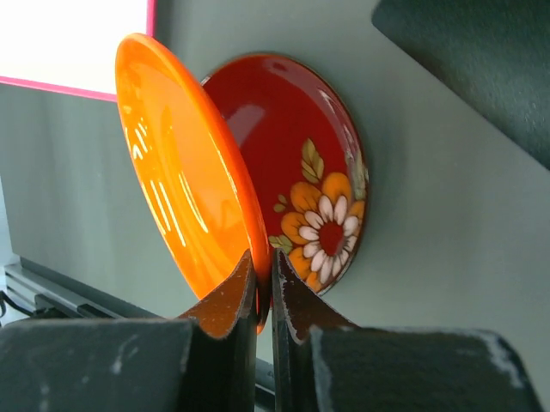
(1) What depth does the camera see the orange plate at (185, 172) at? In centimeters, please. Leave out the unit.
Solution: 19.5
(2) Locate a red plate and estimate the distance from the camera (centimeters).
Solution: (314, 164), 19.3 centimeters
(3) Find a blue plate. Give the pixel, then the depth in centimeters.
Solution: not found
